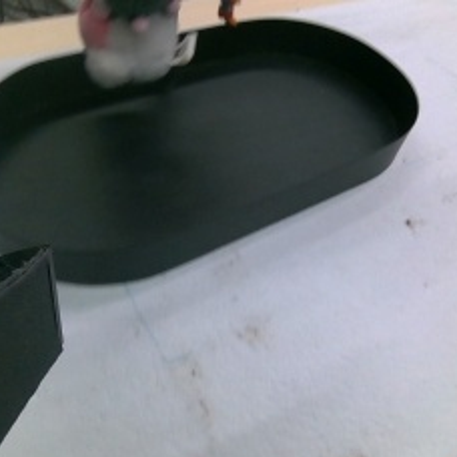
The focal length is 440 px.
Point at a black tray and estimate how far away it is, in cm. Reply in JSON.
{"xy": [129, 175], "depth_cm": 25.6}
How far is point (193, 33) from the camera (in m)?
0.308
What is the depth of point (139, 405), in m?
0.178
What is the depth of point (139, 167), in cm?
26.2
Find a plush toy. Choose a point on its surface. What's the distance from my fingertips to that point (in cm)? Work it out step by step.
Where the fingertips would meet: at (262, 265), depth ≈ 11.2 cm
Plush toy: at (129, 27), depth ≈ 22.9 cm
Ahead = object depth − fingertip depth = 22.9 − 11.2 = 11.7 cm
Right of the fingertips ≈ -5.9 cm
Down from the fingertips ≈ -11.9 cm
Straight-line distance = √(ahead² + right² + down²) = √(11.7² + (-5.9)² + (-11.9)²) = 17.7 cm
